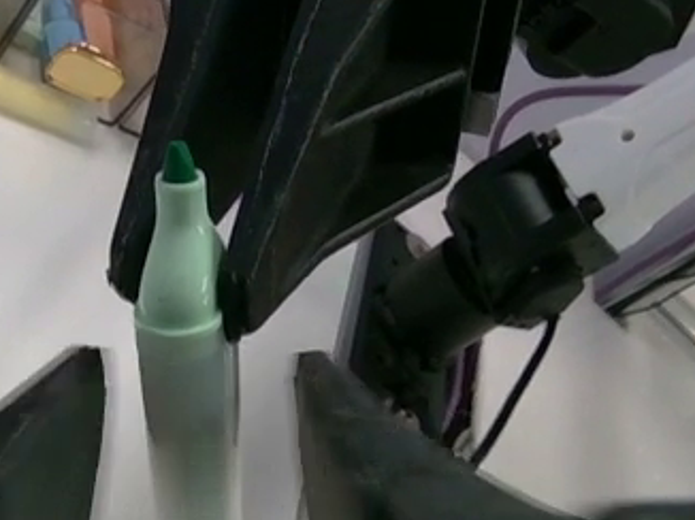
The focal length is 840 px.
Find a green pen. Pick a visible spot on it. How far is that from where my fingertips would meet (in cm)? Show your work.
Where the fingertips would meet: pixel (197, 363), depth ≈ 14.9 cm
Green pen: pixel (188, 361), depth ≈ 12.3 cm
Forward = object depth - fingertip depth = 12.3 - 14.9 = -2.6 cm
Right of the fingertips ≈ 0.0 cm
Down from the fingertips ≈ -0.3 cm
Straight-line distance = √(forward² + right² + down²) = √((-2.6)² + 0.0² + (-0.3)²) = 2.6 cm
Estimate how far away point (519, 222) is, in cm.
44.3
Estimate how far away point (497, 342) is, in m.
0.625
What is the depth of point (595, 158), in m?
0.429
